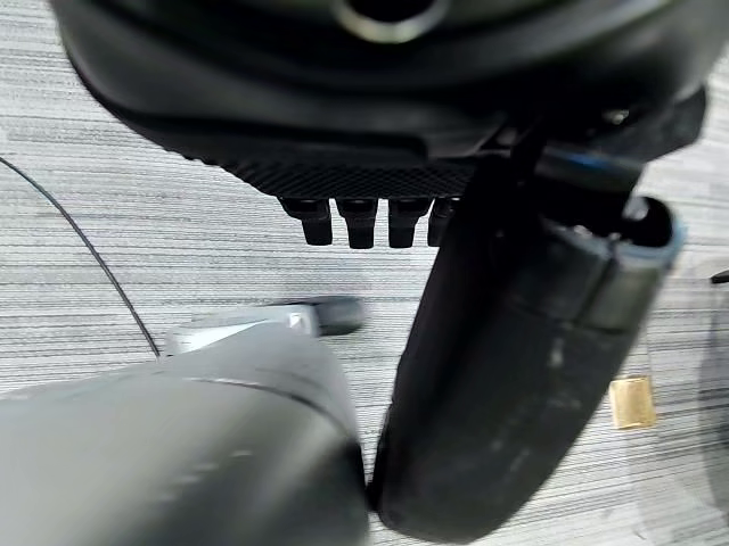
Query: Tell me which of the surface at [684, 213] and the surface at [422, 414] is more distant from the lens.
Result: Of the pair the surface at [684, 213] and the surface at [422, 414], the one farther out is the surface at [684, 213].
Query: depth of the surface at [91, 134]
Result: The camera is separated from the surface at [91, 134] by 56.9 cm.
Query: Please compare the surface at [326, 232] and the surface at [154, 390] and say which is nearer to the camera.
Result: Between the surface at [326, 232] and the surface at [154, 390], the one more in the foreground is the surface at [154, 390].
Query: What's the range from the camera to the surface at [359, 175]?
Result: The estimated depth of the surface at [359, 175] from the camera is 7.6 cm.
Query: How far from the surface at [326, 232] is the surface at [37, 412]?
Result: Straight-line distance, the surface at [37, 412] to the surface at [326, 232]: 12.4 cm.
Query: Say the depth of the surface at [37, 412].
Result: In this image, the depth of the surface at [37, 412] is roughly 9.0 cm.
